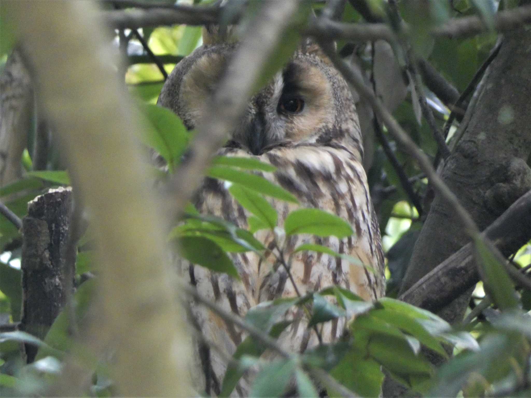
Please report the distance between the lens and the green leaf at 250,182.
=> 50.8 cm
